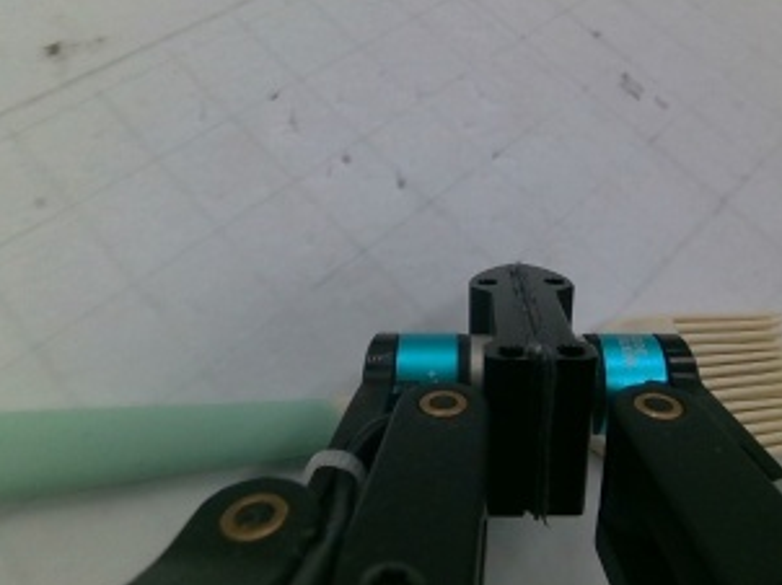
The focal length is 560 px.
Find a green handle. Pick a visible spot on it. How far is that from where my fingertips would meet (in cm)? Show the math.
Where the fingertips would meet: pixel (509, 324), depth ~ 11.4 cm
Green handle: pixel (6, 454), depth ~ 9.5 cm
Forward = object depth - fingertip depth = 9.5 - 11.4 = -1.9 cm
Right of the fingertips ~ -8.7 cm
Down from the fingertips ~ 2.1 cm
Total distance = sqrt(forward**2 + right**2 + down**2) = sqrt((-1.9)**2 + (-8.7)**2 + 2.1**2) = 9.1 cm
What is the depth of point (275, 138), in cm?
13.3
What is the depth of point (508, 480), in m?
0.077
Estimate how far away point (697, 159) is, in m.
0.149
